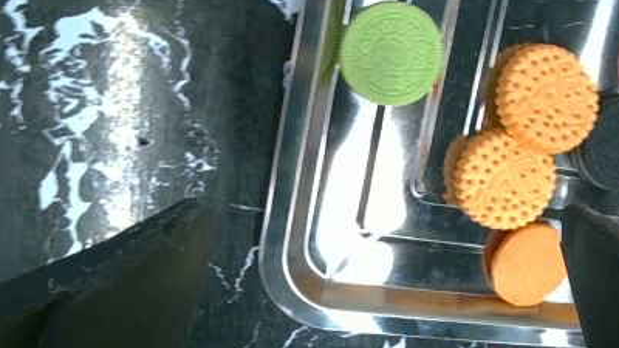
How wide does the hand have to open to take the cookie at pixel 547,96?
5.0 centimetres
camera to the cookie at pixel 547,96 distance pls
About 26.4 centimetres from the camera.
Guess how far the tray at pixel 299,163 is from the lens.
25.9 centimetres.
